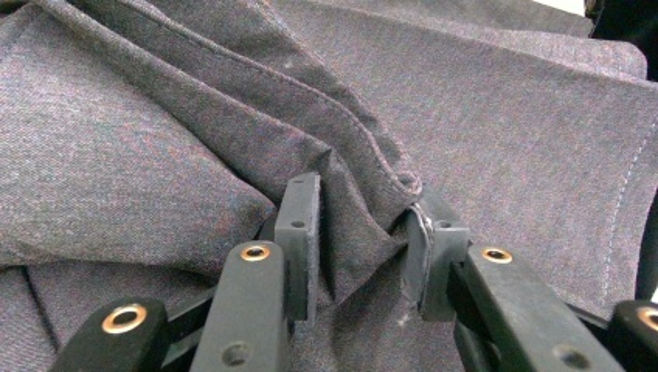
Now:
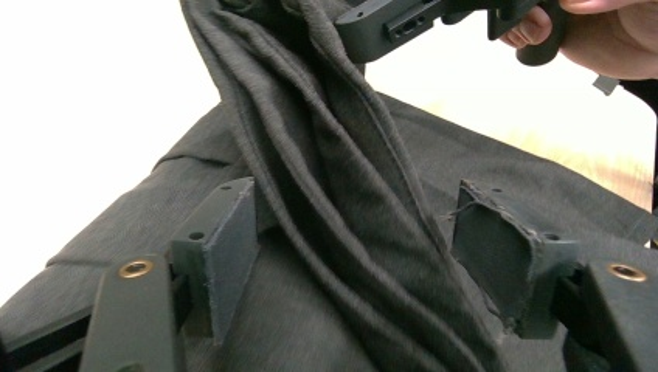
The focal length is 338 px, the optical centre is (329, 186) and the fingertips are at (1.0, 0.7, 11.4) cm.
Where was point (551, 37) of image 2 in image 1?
out of view
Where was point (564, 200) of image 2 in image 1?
[490, 21]
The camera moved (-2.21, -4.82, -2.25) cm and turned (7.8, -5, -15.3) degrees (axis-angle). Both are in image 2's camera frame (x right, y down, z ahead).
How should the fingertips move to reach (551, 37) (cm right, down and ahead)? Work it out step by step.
In image 1: out of view, so can't triangulate
Estimated depth ≈ 17.4 cm
Right of the camera ≈ 11.6 cm
Down from the camera ≈ -7.7 cm
From the fingertips = (right, down, depth) - fingertips = (11.6, -7.7, 17.4) - (1.0, 0.7, 11.4) = (10.6, -8.4, 6.0) cm
Would the fingertips close on that exact spot? no
